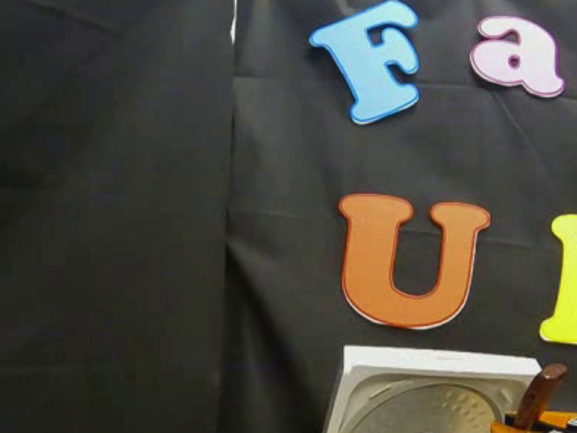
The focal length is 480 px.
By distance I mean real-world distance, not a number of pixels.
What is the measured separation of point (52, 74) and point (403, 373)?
69.3 cm

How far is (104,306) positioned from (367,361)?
1.643ft

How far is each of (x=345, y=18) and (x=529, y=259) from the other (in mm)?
747

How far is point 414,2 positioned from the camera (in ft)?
3.328

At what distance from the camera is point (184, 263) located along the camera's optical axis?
891mm

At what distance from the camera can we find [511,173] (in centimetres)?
88.8

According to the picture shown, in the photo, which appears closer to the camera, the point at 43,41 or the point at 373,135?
the point at 43,41

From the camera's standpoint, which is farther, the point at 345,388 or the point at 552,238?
the point at 552,238

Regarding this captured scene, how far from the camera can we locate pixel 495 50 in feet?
3.066

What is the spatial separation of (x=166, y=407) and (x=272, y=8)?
3.680ft

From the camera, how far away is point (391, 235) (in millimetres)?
955

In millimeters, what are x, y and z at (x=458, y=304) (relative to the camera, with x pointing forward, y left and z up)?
(879, -346, -186)

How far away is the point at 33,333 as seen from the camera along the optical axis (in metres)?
0.604

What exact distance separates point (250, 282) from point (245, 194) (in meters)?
0.222

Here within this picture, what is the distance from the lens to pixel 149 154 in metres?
0.834

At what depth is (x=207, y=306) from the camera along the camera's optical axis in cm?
92.1

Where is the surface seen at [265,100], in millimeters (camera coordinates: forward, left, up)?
(1076, 47, 311)

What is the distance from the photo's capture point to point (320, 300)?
37.93 inches

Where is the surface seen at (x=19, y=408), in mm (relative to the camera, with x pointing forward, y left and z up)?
(564, 401, -324)

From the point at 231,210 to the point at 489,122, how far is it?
61.0 centimetres

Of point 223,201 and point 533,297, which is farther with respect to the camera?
point 223,201

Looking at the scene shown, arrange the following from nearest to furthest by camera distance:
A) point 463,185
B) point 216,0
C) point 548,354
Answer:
point 548,354
point 463,185
point 216,0

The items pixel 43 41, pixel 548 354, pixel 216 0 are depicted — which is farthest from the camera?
pixel 216 0
